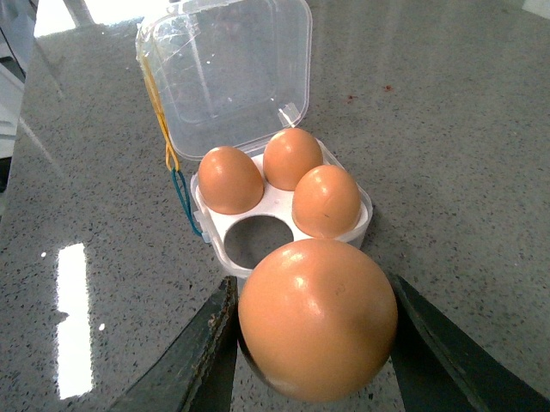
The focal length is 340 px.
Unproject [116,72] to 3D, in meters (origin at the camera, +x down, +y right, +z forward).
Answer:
(-0.177, -0.205, 0.436)

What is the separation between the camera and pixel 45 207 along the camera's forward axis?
28.2 centimetres

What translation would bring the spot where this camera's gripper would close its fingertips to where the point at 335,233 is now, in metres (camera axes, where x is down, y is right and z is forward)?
(-0.009, 0.026, 0.097)

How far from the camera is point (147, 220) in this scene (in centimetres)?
26.4

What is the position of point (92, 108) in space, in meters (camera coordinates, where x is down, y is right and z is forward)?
(-0.114, -0.205, 0.380)

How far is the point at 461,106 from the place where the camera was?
1.123 ft

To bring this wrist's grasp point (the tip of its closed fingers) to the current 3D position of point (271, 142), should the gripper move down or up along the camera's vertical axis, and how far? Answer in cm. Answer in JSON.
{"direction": "up", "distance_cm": 6.8}

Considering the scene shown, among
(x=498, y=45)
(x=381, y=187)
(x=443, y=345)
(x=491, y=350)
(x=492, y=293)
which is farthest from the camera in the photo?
(x=498, y=45)

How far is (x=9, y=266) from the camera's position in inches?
9.62

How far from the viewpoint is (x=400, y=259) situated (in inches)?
8.92

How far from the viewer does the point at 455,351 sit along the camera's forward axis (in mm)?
68

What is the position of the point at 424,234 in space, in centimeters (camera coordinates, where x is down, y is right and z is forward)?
(1.7, 10.4, 23.8)

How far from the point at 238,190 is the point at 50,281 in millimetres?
147

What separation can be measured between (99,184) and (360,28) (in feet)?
1.37

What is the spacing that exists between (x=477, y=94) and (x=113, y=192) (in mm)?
370

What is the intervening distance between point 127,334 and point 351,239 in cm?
14.5

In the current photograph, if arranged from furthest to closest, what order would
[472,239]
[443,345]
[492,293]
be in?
1. [472,239]
2. [492,293]
3. [443,345]

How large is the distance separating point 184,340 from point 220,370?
1.2 centimetres

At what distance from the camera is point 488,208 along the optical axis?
0.25 metres

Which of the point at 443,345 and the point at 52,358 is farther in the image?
the point at 52,358

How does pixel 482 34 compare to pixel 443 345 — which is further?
pixel 482 34

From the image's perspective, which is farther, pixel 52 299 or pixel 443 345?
pixel 52 299

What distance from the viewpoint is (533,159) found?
284 millimetres

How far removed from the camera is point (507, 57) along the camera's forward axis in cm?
40.7

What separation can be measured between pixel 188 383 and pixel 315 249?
0.04 meters

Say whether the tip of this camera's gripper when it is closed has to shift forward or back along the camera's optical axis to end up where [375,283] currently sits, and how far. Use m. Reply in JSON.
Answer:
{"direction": "back", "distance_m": 0.018}

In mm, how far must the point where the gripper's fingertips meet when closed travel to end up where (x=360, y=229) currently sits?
110
